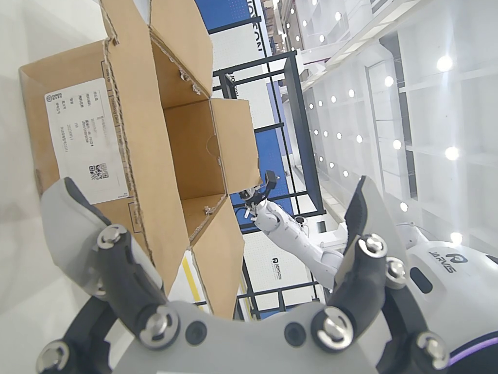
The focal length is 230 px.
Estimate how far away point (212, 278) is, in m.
0.270
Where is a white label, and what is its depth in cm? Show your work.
Position in the image: (82, 130)
Endpoints: (73, 85), (98, 202)
Size in pixels = sqrt((98 - 73)**2 + (202 - 85)**2) = 120 px
Actual size ~ 12.7 cm
Depth = focal length * actual size / size in pixels = 230 * 12.7 / 120 = 24.3 cm
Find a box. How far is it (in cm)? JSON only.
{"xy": [123, 115], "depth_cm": 12.1}
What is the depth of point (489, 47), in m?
3.186
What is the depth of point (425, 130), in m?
4.413
